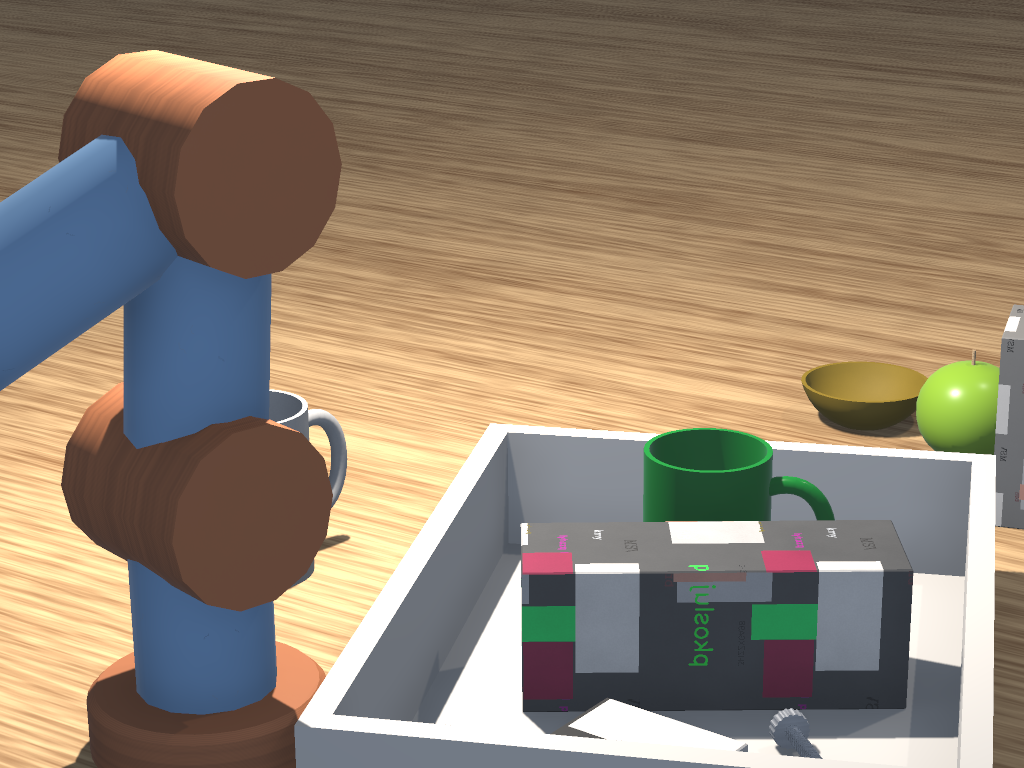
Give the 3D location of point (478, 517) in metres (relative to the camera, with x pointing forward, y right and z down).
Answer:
(1.259, -0.019, 0.076)

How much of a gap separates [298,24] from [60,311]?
226.7cm

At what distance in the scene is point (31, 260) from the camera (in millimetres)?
964

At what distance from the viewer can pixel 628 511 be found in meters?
1.326

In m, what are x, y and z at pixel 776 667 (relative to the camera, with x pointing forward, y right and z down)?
(1.128, 0.135, 0.145)

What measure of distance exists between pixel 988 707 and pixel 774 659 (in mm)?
165

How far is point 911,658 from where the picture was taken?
1.192 m

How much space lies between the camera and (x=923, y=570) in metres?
1.299

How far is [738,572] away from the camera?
3.646ft

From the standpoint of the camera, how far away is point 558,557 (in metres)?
1.130

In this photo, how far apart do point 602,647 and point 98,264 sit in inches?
13.02

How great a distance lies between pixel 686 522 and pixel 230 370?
0.920 feet

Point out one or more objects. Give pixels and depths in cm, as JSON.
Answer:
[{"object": "bowl", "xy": [863, 393], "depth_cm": 158.7}]

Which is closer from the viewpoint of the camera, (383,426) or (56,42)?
(383,426)

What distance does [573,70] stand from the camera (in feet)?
9.281

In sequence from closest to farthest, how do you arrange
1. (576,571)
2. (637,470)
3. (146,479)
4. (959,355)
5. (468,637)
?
(146,479), (576,571), (468,637), (637,470), (959,355)

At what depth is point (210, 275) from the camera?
1006 mm

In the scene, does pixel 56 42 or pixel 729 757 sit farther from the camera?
pixel 56 42
